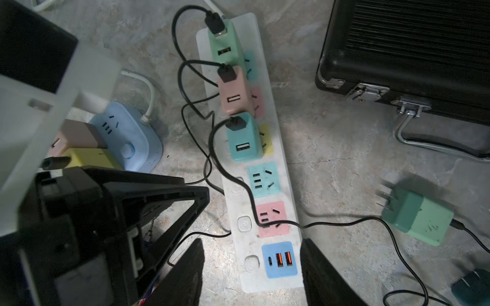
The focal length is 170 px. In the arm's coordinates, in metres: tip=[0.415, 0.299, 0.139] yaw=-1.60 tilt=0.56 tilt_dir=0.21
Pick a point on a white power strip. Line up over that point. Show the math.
White power strip: pixel (240, 204)
Where the gripper would land: (263, 206)
Error right in the picture ≈ -0.027 m
Error up in the picture ≈ 0.002 m
Picture right, in the arm's axes = (cos(yaw), sin(yaw)) = (cos(-1.60), sin(-1.60)) = (-0.029, -1.000)
Picture up, in the arm's axes = (-sin(yaw), cos(yaw)) = (1.000, -0.029)
Move = error right × picture right + error up × picture up = -0.027 × (-0.029, -1.000) + 0.002 × (1.000, -0.029) = (0.003, 0.027) m
New position = tip + move = (0.415, 0.299) + (0.003, 0.027) = (0.418, 0.326) m
Distance to move = √(0.003² + 0.027²) = 0.027 m
Lined up before the move (within 0.02 m)? 0.027 ≥ 0.02, so no
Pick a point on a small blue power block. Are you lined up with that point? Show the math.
Small blue power block: pixel (132, 138)
Where the gripper would land: (263, 206)
Error right in the picture ≈ -0.171 m
Error up in the picture ≈ 0.076 m
Picture right, in the arm's axes = (cos(yaw), sin(yaw)) = (cos(-1.60), sin(-1.60)) = (-0.029, -1.000)
Picture up, in the arm's axes = (-sin(yaw), cos(yaw)) = (1.000, -0.029)
Move = error right × picture right + error up × picture up = -0.171 × (-0.029, -1.000) + 0.076 × (1.000, -0.029) = (0.081, 0.169) m
New position = tip + move = (0.415, 0.299) + (0.081, 0.169) = (0.496, 0.468) m
Distance to move = √(0.081² + 0.169²) = 0.187 m
Lined up (within 0.02 m)? 0.187 ≥ 0.02, so no
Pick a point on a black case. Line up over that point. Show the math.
Black case: pixel (411, 53)
Where the gripper would land: (263, 206)
Error right in the picture ≈ 0.131 m
Error up in the picture ≈ 0.136 m
Picture right, in the arm's axes = (cos(yaw), sin(yaw)) = (cos(-1.60), sin(-1.60)) = (-0.029, -1.000)
Picture up, in the arm's axes = (-sin(yaw), cos(yaw)) = (1.000, -0.029)
Move = error right × picture right + error up × picture up = 0.131 × (-0.029, -1.000) + 0.136 × (1.000, -0.029) = (0.132, -0.135) m
New position = tip + move = (0.415, 0.299) + (0.132, -0.135) = (0.547, 0.164) m
Distance to move = √(0.132² + (-0.135)²) = 0.189 m
Lined up before the move (within 0.02 m)? 0.189 ≥ 0.02, so no
